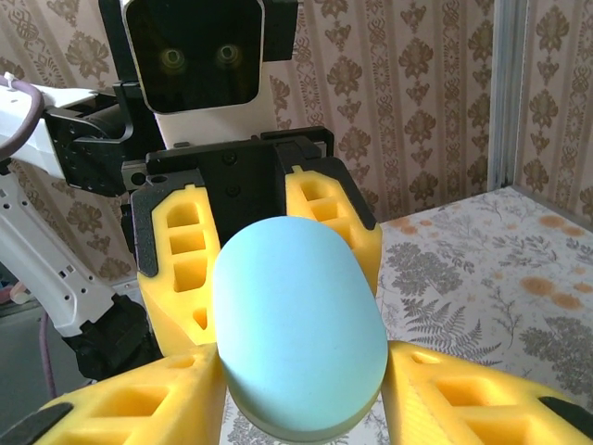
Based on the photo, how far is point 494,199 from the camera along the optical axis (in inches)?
28.92

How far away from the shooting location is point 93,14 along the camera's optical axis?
57.3cm

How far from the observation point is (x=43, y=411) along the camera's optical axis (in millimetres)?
62

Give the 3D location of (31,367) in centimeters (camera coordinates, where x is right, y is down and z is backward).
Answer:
(-45.0, 24.4, -60.2)

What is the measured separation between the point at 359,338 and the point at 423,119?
74.5 centimetres

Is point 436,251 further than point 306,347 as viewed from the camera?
Yes

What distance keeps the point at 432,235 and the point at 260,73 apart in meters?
0.590

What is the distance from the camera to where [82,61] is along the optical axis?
600 mm

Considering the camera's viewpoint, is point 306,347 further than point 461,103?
No

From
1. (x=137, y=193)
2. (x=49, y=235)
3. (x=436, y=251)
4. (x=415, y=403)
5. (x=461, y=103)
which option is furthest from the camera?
(x=461, y=103)

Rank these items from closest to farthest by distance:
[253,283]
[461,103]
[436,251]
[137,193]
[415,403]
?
[415,403], [253,283], [137,193], [436,251], [461,103]

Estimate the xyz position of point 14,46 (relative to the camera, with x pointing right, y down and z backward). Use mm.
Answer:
(-458, -282, -576)

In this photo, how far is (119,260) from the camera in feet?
2.537

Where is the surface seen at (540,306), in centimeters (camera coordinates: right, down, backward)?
(32.9, 11.4, -48.7)

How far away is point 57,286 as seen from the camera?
1.292 feet

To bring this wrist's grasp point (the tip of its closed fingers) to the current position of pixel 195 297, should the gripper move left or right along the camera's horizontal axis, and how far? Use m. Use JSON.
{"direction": "left", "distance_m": 0.031}

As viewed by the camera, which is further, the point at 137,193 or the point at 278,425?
the point at 137,193

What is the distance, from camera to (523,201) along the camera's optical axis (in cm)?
70.8

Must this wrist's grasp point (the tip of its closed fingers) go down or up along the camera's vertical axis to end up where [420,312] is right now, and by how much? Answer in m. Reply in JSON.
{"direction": "down", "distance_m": 0.096}

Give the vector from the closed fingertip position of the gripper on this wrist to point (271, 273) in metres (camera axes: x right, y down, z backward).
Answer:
(-0.008, -0.022, -0.001)

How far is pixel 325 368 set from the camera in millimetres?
79

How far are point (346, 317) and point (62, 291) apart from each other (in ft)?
1.368

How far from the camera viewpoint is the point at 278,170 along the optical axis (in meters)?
0.155

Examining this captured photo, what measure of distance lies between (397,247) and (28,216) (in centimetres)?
55.8

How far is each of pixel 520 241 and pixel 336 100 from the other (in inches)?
16.31

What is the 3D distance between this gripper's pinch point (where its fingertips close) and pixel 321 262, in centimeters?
2.6

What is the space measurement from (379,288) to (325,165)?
18.71 inches
